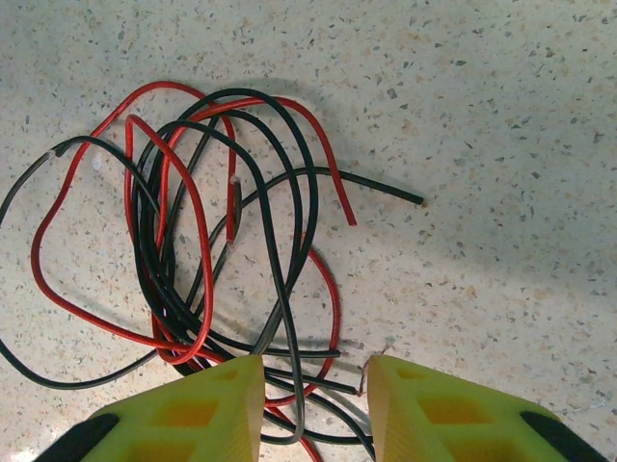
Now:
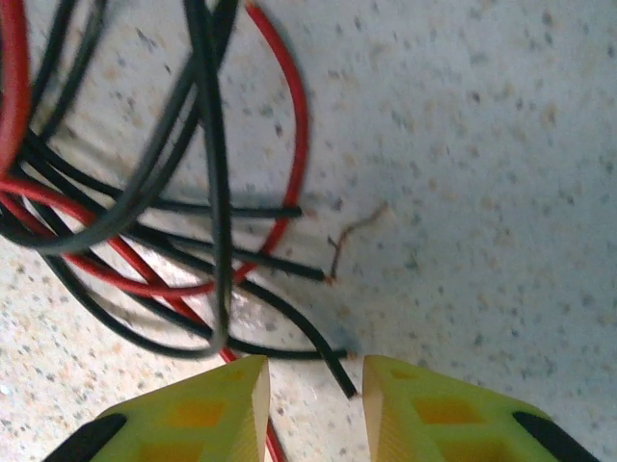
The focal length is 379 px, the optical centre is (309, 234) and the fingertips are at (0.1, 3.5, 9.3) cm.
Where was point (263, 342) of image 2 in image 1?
[325, 432]
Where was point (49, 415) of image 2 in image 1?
out of view
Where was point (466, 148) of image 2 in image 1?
[429, 312]
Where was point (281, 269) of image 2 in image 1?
[332, 386]
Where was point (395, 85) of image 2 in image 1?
[384, 279]
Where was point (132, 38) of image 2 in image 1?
[242, 259]
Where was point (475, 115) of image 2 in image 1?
[431, 294]
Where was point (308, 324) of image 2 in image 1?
[350, 419]
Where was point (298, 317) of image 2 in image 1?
[344, 415]
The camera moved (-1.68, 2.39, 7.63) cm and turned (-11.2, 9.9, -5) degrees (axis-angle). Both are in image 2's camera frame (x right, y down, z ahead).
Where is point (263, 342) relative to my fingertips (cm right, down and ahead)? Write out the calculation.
Same point in image 1: (325, 432)
Lens distortion: small
Corrected for the turn = (325, 432) rotated by (11.2, -9.9, 5) degrees = (247, 345)
Disparity in x = 247 - 263 = -16 px
Pixels from centre = 247 - 309 = -62 px
Depth = (focal length * move right - pixels from centre * move ahead) / disparity = (379 * (-1.68) - (-62) * 7.63) / (-16) = (-636.72 - (-473.06)) / (-16) = -163.66 / (-16) = 10.2 cm
Right of the camera = (x - centre x) * depth / focal length = (263 - 309) * 10.2 / 379 = -1.2 cm
Down from the camera = (y - centre y) * depth / focal length = (342 - 234) * 10.2 / 379 = 2.9 cm
Offset = (right, down, depth) - fingertips = (-1.2, 2.9, 10.2) - (0.1, 3.5, 9.3) = (-1.3, -0.6, 0.9) cm
Between the fingers? maybe
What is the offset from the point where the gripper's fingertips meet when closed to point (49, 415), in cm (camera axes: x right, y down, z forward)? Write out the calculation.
Same point in image 1: out of view, so can't triangulate
Depth by eye ~ 12.9 cm
Right of the camera ~ -9.0 cm
Down from the camera ~ 6.2 cm
Offset = (right, down, depth) - fingertips = (-9.0, 6.2, 12.9) - (0.1, 3.5, 9.3) = (-9.1, 2.7, 3.6) cm
Between the fingers? no
